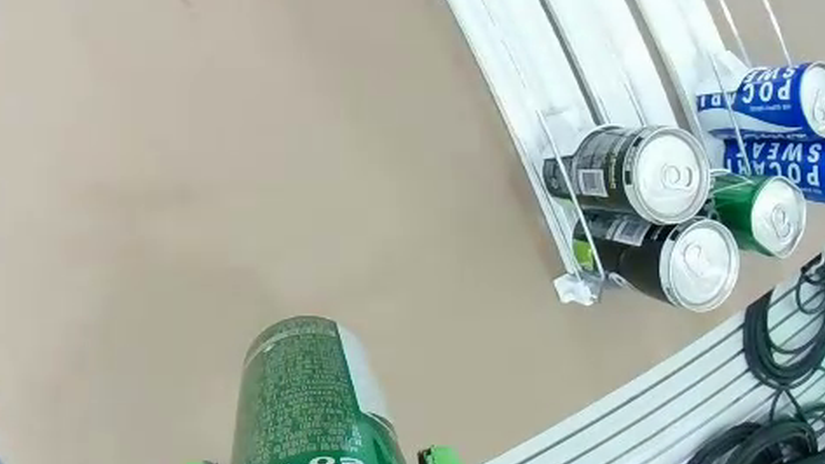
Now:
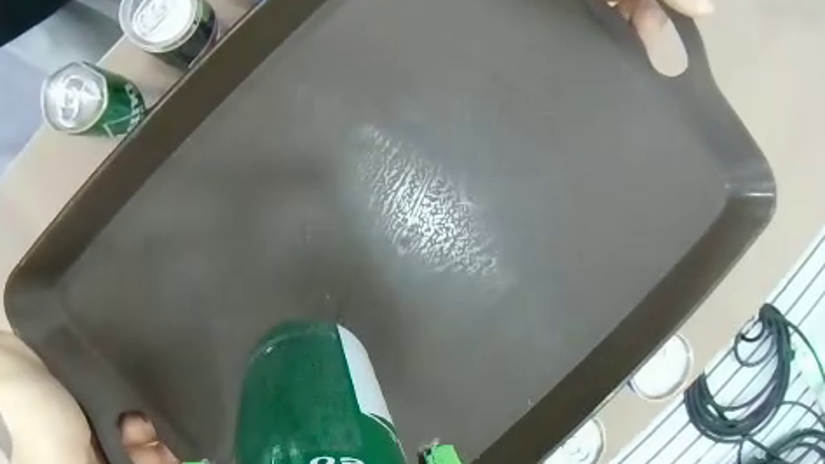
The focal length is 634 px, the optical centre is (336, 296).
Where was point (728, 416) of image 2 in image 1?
[776, 357]
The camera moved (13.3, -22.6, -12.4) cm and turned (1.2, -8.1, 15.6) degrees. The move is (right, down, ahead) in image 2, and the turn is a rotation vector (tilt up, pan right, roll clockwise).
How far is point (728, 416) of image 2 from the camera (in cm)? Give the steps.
Match in image 1: (776, 357)
Lens distortion: too large to triangulate
Depth ≈ 69.5 cm
